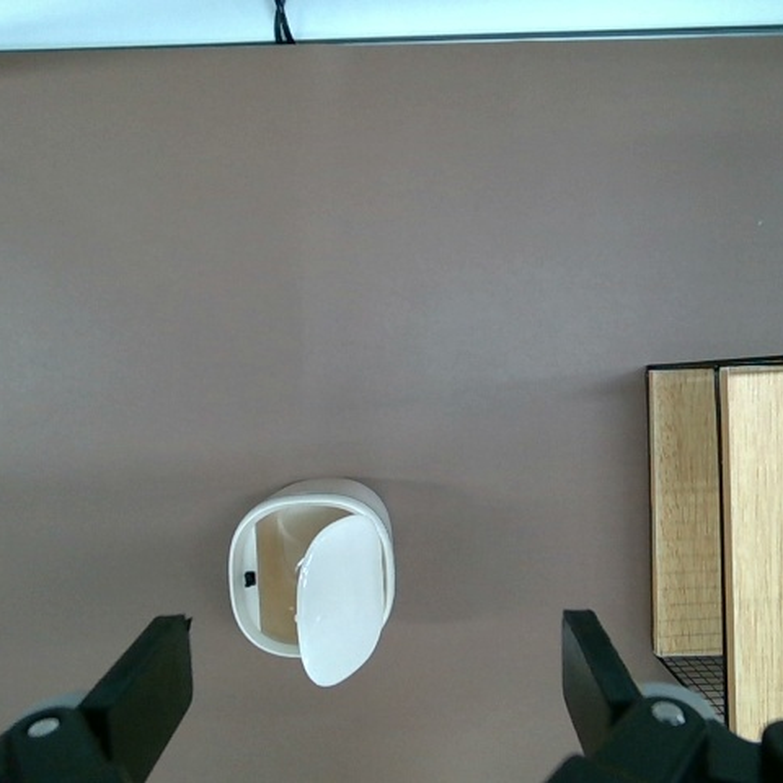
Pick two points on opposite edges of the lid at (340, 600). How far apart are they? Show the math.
Physical size ≈ 11.4 cm
Edges: (340, 521), (340, 681)
Apparent size = 681 - 521 = 160 px
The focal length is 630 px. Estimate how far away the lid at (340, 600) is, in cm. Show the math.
Depth = focal length × physical size / apparent size = 630 × 11.4 / 160 = 44.9 cm
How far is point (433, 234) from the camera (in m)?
0.630
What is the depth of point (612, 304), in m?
0.633
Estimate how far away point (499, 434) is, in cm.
63.5
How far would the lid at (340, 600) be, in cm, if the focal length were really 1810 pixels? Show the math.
Depth = focal length × physical size / apparent size = 1810 × 11.4 / 160 = 129.0 cm
